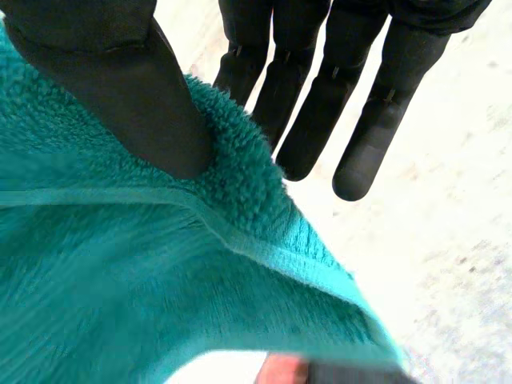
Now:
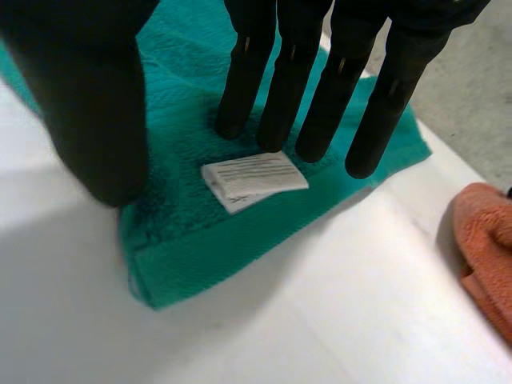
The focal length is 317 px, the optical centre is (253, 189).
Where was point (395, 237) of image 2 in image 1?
out of view
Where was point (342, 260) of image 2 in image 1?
out of view
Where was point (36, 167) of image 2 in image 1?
out of view
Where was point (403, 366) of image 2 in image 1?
out of view
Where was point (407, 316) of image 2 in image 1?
out of view
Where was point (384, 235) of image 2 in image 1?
out of view
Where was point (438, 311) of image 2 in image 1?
out of view
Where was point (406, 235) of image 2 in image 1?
out of view
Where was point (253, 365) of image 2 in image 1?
out of view
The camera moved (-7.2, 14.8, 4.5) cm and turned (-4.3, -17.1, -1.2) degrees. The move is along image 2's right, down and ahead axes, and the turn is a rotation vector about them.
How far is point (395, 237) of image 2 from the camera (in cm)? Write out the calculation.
Match in image 1: out of view, so can't triangulate
Depth by eye ≈ 20.2 cm
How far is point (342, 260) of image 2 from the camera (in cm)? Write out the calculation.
Match in image 1: out of view, so can't triangulate
Depth by eye ≈ 15.6 cm
